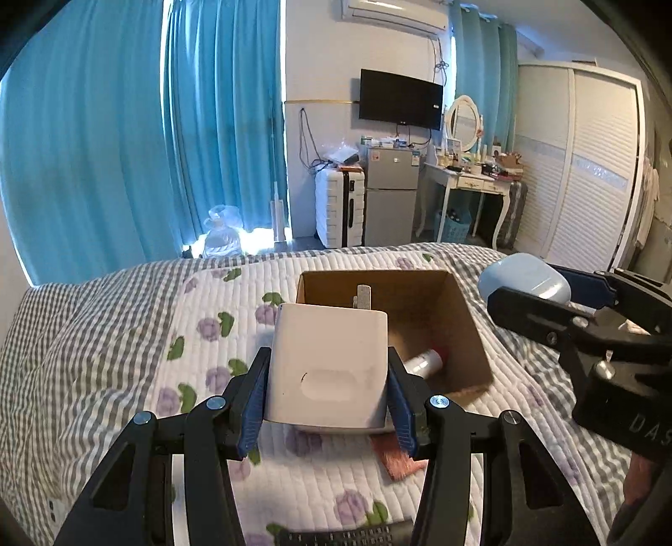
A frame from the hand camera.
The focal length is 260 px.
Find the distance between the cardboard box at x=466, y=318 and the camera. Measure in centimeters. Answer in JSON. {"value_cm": 30}
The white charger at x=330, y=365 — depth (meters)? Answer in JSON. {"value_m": 0.10}
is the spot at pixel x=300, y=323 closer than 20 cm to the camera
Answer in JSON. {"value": true}
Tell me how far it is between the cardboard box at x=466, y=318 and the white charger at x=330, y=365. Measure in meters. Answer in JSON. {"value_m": 0.27}
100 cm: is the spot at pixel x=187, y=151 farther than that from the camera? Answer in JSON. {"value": true}
